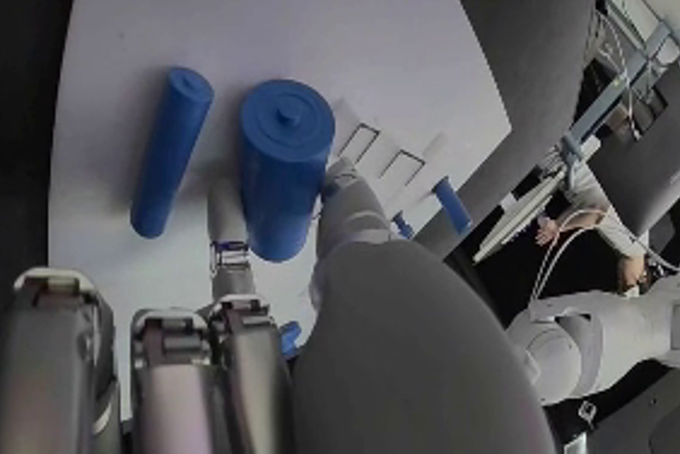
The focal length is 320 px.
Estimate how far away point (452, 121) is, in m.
0.216
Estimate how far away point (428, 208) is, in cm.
33.8
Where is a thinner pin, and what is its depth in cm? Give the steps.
Position in the image: (170, 148)
Endpoints: (145, 237), (194, 70)
Apparent size = sqrt((194 - 145)**2 + (237 - 70)**2) = 174 px
Actual size ~ 5.1 cm
Depth = focal length * actual size / apparent size = 320 * 5.1 / 174 = 9.4 cm
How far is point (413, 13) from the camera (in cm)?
12.0
